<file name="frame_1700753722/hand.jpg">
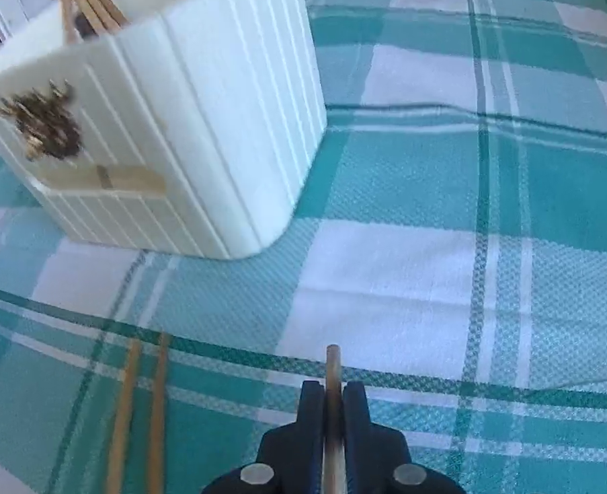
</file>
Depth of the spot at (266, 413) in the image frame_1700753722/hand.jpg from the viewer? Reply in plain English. Its depth is about 6.1 inches.
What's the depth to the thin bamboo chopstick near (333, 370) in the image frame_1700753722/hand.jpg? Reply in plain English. Its depth is about 5.1 inches.
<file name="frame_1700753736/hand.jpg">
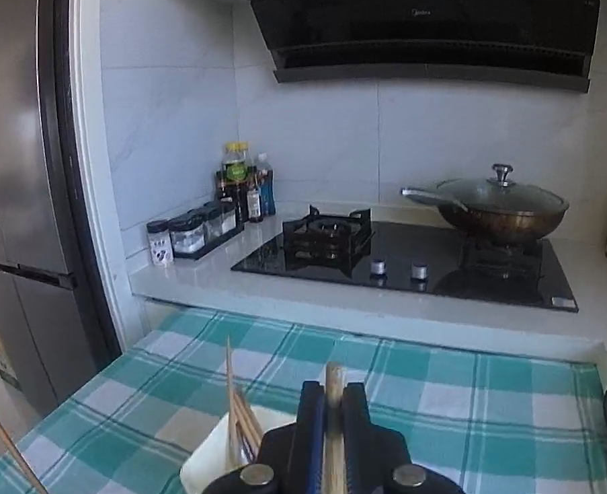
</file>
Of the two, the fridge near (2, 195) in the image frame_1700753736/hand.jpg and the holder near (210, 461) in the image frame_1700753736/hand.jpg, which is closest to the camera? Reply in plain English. That's the holder.
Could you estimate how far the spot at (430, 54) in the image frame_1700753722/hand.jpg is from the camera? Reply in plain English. It's roughly 11.2 inches from the lens.
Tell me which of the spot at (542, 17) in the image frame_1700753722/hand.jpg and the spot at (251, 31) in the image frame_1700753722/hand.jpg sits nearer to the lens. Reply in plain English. The spot at (251, 31) in the image frame_1700753722/hand.jpg is nearer.
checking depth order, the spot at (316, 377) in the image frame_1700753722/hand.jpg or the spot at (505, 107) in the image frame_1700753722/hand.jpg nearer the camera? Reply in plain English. The spot at (316, 377) in the image frame_1700753722/hand.jpg is nearer.
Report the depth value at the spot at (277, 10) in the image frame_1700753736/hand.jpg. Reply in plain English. About 38.7 inches from the camera.
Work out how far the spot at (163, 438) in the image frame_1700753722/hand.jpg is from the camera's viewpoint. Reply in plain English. I'd say 6.0 inches.
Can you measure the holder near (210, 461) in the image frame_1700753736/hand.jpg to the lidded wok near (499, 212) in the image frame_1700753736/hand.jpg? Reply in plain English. Roughly 26.5 inches.
